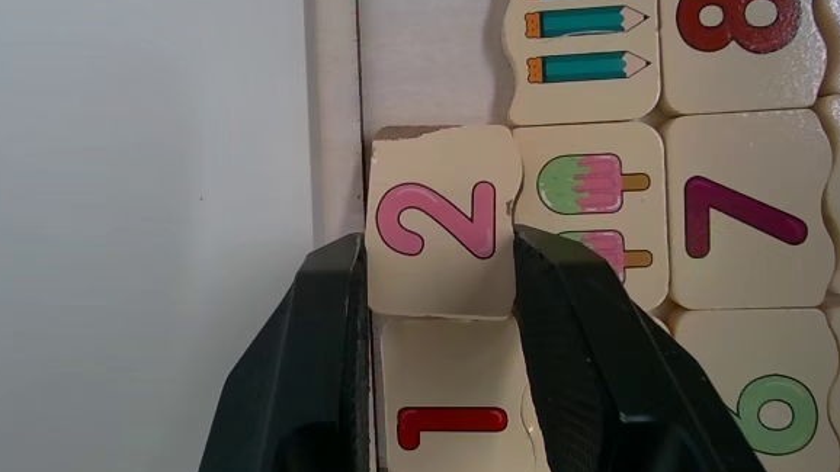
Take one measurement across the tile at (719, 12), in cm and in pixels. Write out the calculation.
True span: about 2.6 cm
Endpoints: (663, 15), (811, 8)
Span in pixels = sqrt((811 - 663)^2 + (15 - 8)^2) = 148 px
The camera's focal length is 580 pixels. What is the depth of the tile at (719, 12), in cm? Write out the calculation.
Distance from the camera = focal length * true span / span in pixels = 580 * 2.6 / 148 = 10.2 cm
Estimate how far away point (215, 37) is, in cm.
11.9
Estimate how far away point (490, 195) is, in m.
0.100
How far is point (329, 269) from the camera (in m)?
0.082
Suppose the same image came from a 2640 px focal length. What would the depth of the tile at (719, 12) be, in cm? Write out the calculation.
Distance from the camera = focal length * true span / span in pixels = 2640 * 2.6 / 148 = 46.4 cm
